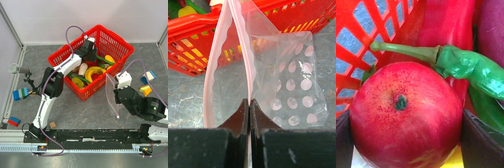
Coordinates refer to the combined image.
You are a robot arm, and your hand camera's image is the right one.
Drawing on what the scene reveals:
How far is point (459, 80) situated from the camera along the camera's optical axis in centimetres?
16.1

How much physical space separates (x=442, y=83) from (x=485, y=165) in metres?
0.05

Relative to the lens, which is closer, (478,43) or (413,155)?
(413,155)

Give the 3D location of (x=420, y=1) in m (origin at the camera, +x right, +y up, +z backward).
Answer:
(0.000, 0.071, -0.180)

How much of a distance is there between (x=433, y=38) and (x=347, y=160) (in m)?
0.10

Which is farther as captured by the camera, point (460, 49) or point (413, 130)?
point (460, 49)

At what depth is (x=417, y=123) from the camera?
4.33 inches

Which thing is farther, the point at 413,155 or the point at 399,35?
the point at 399,35

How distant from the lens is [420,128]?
0.361 feet

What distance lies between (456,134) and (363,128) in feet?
0.18

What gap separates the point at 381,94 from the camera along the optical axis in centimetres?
11.3

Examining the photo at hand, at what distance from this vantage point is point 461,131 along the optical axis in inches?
5.35

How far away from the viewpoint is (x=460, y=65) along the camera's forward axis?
0.475 ft

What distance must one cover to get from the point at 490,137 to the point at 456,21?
0.10 metres

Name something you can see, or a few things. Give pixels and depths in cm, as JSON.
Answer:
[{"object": "red chili", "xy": [448, 6], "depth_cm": 16.1}, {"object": "red apple", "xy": [405, 117], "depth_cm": 11.0}]

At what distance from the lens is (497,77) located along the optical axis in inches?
5.69

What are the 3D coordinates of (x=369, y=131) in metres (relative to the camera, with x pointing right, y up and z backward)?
(-0.028, -0.026, -0.111)

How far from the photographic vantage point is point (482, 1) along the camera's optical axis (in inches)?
7.30
